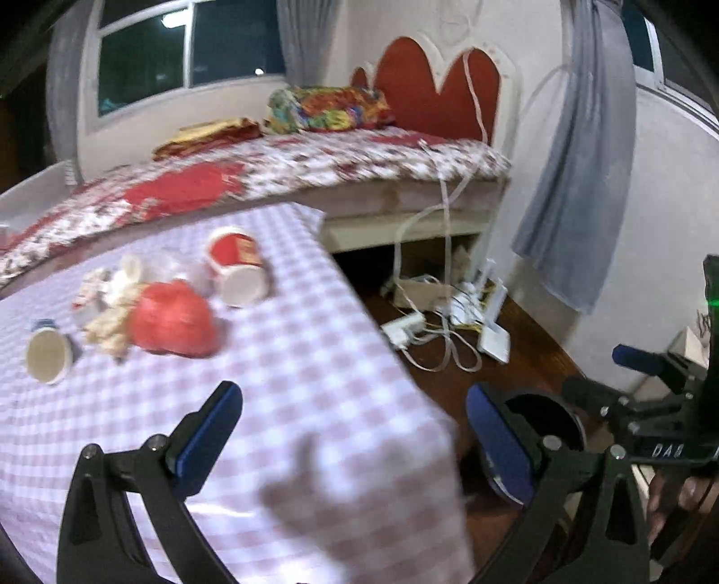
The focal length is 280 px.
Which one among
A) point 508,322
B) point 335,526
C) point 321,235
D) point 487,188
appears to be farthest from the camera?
point 508,322

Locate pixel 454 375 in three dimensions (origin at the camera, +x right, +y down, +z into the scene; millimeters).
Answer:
(298, 200, 738)

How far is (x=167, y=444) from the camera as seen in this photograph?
0.063 m

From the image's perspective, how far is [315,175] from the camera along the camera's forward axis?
21.64 inches

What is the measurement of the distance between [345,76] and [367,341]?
2.255 metres

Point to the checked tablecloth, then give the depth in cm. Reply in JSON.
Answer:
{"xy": [292, 360], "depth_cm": 23.2}

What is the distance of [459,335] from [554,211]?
19.44 inches

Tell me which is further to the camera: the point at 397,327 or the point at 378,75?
the point at 378,75

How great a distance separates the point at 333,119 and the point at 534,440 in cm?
142.3

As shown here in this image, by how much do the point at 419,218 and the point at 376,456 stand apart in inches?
27.16

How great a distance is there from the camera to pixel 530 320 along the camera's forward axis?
0.825 meters

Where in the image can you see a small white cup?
(47, 357)

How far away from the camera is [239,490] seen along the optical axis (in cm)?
14.3

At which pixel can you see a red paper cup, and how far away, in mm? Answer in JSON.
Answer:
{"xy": [238, 270], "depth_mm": 256}

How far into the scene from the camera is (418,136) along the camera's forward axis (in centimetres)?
93.1

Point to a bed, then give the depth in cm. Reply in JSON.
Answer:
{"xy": [292, 166], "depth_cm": 53.2}

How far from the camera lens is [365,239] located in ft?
2.386

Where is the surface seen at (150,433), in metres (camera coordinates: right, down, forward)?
(-0.168, 0.106, 0.165)

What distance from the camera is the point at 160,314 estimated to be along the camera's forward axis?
0.686ft

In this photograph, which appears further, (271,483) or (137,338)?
(137,338)

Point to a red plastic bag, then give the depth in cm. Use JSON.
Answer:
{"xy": [173, 321], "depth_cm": 20.7}

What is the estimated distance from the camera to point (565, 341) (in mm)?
698
